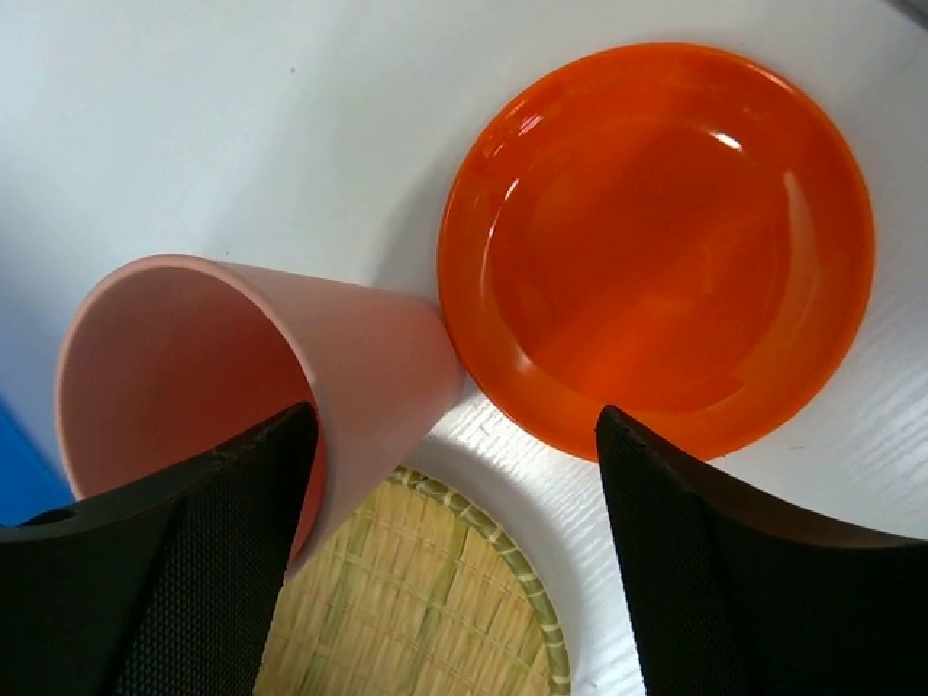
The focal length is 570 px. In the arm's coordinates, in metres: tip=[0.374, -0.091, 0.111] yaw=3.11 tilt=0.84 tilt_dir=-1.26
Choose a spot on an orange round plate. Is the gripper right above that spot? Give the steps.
Orange round plate: pixel (656, 250)
Going straight down, the gripper lands at: (535, 373)
Error right in the image ~ 0.043 m
Error up in the image ~ 0.048 m
Image right, in the arm's axes = (cos(yaw), sin(yaw)) = (cos(3.11), sin(3.11)) = (-1.000, 0.032)
Image up, in the arm's axes = (-sin(yaw), cos(yaw)) = (-0.032, -1.000)
Move = error right * image right + error up * image up = 0.043 * (-1.000, 0.032) + 0.048 * (-0.032, -1.000) = (-0.045, -0.047) m
Goal = tip + move = (0.374, -0.091) + (-0.045, -0.047) = (0.329, -0.138) m
Distance to move = sqrt((-0.045)**2 + (-0.047)**2) = 0.065 m
Lined up (within 0.02 m)? 0.065 >= 0.02, so no
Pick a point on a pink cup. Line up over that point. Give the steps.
Pink cup: pixel (189, 348)
Going straight down, the gripper lands at: (535, 373)
Error right in the image ~ -0.088 m
Error up in the image ~ 0.015 m
Image right, in the arm's axes = (cos(yaw), sin(yaw)) = (cos(3.11), sin(3.11)) = (-1.000, 0.032)
Image up, in the arm's axes = (-sin(yaw), cos(yaw)) = (-0.032, -1.000)
Move = error right * image right + error up * image up = -0.088 * (-1.000, 0.032) + 0.015 * (-0.032, -1.000) = (0.088, -0.018) m
Goal = tip + move = (0.374, -0.091) + (0.088, -0.018) = (0.462, -0.109) m
Distance to move = sqrt(0.088**2 + (-0.018)**2) = 0.090 m
Lined up already (within 0.02 m)? 0.090 >= 0.02, so no
